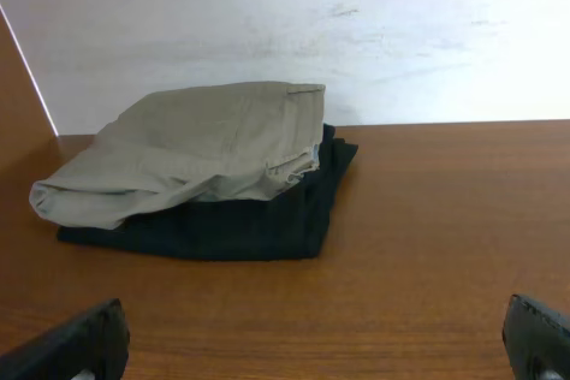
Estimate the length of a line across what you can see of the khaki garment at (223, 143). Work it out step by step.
True size ≈ 29.1 cm
Opposite edges: (52, 175), (321, 125)
Apparent size = √((321 − 52)² + (175 − 125)²) = 274 px
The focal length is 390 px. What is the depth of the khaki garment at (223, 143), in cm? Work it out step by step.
Distance = focal length × true size ÷ apparent size = 390 × 29.1 ÷ 274 = 41.4 cm
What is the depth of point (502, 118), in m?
0.60
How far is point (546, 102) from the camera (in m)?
0.58
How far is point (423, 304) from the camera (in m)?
0.31
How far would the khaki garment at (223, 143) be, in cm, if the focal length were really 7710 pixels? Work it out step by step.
Distance = focal length × true size ÷ apparent size = 7710 × 29.1 ÷ 274 = 818.8 cm
